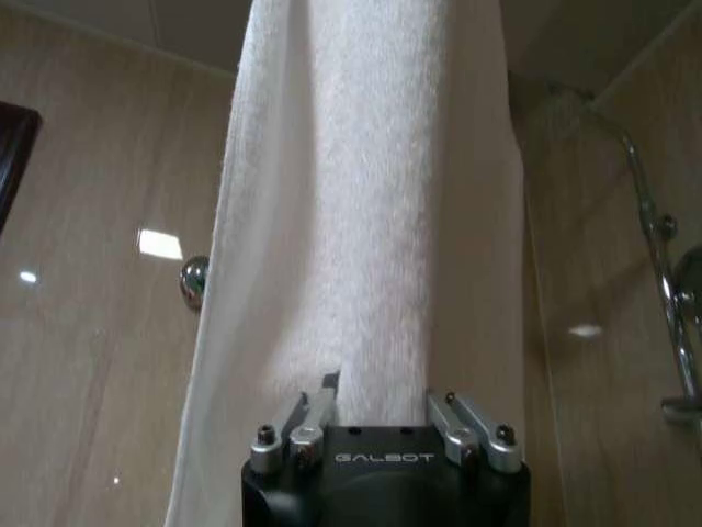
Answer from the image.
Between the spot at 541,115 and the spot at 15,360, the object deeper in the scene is the spot at 541,115.
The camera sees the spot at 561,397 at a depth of 0.98 m.
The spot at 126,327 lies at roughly 0.77 m from the camera.
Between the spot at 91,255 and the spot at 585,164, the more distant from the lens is the spot at 585,164.
